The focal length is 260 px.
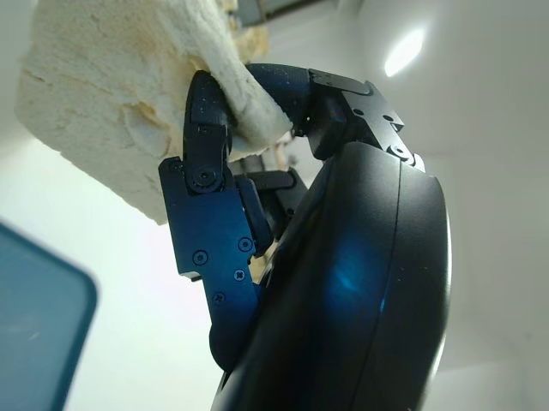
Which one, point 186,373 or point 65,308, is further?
point 186,373

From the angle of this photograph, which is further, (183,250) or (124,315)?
(124,315)

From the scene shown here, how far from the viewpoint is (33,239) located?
0.252 meters

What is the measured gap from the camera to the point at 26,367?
0.222 meters

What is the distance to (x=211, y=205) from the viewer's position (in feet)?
0.249

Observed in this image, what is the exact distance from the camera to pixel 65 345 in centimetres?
26.2

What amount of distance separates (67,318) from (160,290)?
178mm

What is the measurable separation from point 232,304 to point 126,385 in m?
0.379

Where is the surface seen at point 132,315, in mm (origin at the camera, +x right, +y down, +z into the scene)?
(-189, 163, 364)

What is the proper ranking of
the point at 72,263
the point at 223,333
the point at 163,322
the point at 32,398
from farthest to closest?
the point at 163,322 → the point at 72,263 → the point at 32,398 → the point at 223,333

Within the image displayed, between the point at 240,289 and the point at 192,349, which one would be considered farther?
the point at 192,349

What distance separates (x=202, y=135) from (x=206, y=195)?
0.020 metres

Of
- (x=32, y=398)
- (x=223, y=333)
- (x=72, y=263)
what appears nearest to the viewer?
(x=223, y=333)

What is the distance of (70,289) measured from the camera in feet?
0.919

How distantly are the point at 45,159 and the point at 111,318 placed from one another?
8.19 inches

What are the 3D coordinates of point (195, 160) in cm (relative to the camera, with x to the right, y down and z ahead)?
(-2.1, -1.2, 7.9)

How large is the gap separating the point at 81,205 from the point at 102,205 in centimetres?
3.5

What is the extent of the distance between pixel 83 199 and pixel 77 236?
4.9cm

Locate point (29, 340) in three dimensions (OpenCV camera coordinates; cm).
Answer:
(-21.7, 12.8, 23.0)

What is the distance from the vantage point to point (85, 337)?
0.287m

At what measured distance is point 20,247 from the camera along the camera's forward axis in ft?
0.778

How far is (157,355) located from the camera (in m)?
0.399

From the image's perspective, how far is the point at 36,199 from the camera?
0.264 metres
